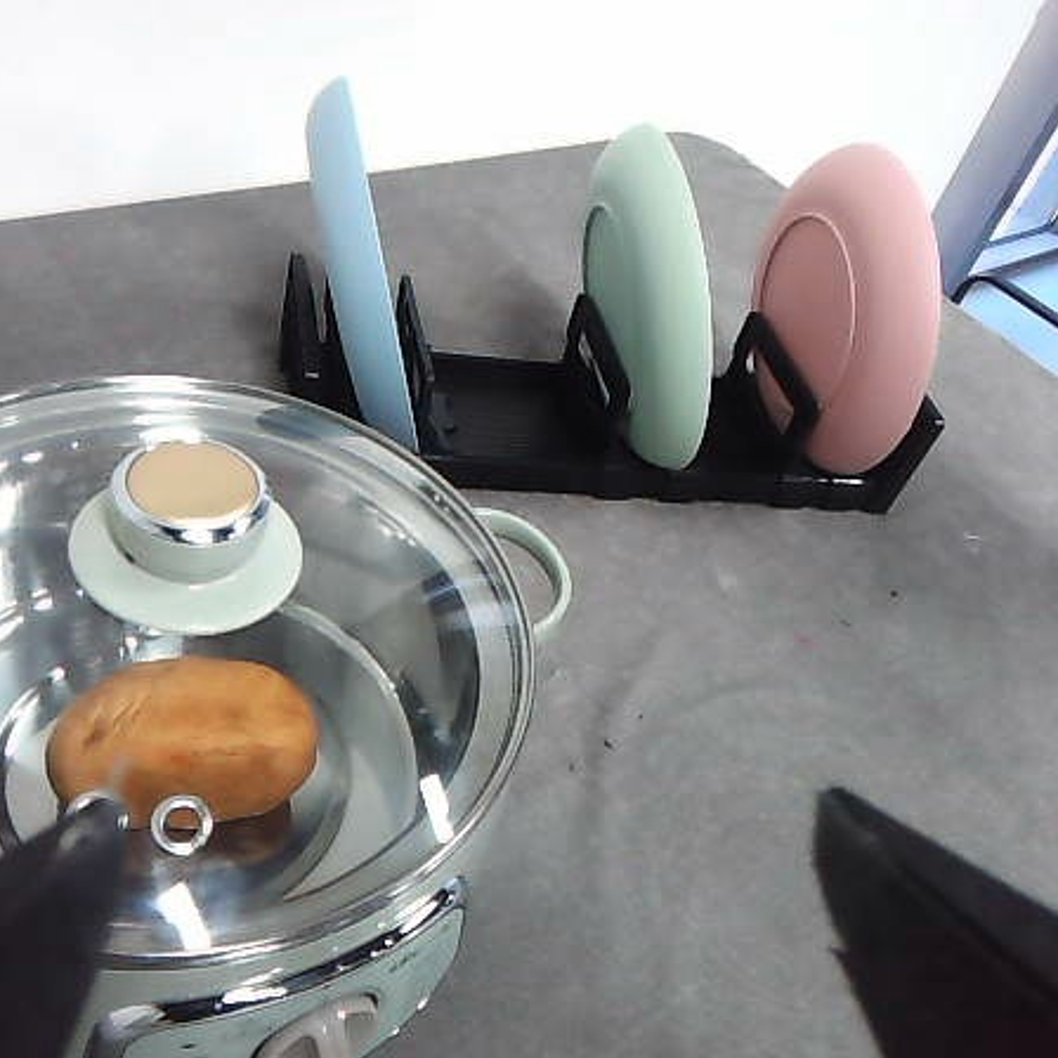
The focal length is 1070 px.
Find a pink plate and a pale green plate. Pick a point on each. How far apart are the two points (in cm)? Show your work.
Pink plate: pixel (848, 270), depth ≈ 61.6 cm
Pale green plate: pixel (645, 249), depth ≈ 56.8 cm
Difference in the image plane ≈ 12.3 cm
Depth difference = 61.6 - 56.8 = 4.8 cm
Distance = √(difference in the image plane² + depth difference²) = √(12.3² + 4.8²) = 13.2 cm
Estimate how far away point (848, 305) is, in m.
0.615
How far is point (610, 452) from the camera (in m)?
0.667
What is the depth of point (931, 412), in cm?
68.2
